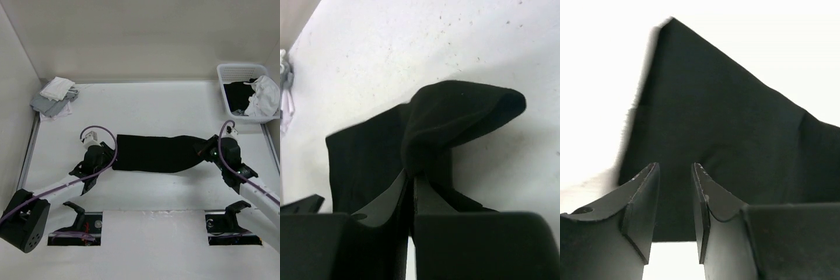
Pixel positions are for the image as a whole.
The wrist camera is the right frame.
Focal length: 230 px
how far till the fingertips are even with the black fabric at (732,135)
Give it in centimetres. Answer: 5.5
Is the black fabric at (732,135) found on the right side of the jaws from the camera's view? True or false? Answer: True
